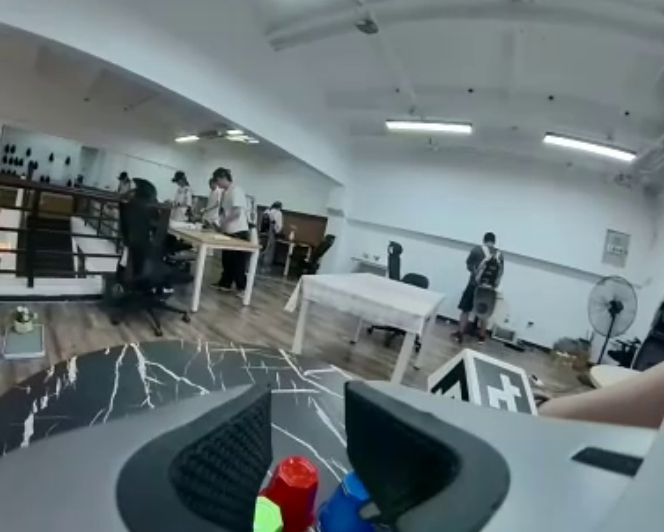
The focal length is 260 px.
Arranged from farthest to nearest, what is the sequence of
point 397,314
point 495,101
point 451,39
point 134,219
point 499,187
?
point 499,187, point 495,101, point 451,39, point 134,219, point 397,314

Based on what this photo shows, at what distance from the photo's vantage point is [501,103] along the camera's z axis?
3.021 m

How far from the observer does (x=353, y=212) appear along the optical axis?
16.769 feet

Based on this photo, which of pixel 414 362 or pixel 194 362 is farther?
pixel 414 362

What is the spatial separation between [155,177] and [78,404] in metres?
5.279

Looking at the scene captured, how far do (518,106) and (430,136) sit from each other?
156.6cm

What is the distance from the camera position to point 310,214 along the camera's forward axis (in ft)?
17.187

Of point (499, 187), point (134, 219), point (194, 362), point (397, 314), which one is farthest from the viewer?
point (499, 187)

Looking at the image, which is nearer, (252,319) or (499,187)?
(252,319)

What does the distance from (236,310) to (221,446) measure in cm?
288.0

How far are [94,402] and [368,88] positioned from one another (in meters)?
4.392

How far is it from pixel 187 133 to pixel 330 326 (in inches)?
177.28

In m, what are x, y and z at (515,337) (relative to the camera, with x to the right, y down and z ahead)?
(3.008, 1.179, 3.908)

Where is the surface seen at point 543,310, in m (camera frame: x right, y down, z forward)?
(3.459, 0.753, 3.779)

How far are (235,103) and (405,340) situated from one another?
9.946ft

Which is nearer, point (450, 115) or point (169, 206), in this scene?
point (169, 206)

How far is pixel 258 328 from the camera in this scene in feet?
8.059

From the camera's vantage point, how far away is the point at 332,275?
1935 millimetres

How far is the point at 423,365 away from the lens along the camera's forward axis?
262.4cm

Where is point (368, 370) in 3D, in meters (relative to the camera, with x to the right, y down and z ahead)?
(0.331, 0.921, 2.267)

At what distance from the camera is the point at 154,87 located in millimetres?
1906

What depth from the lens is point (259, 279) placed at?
4.388 meters

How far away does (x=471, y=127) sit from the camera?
2958mm
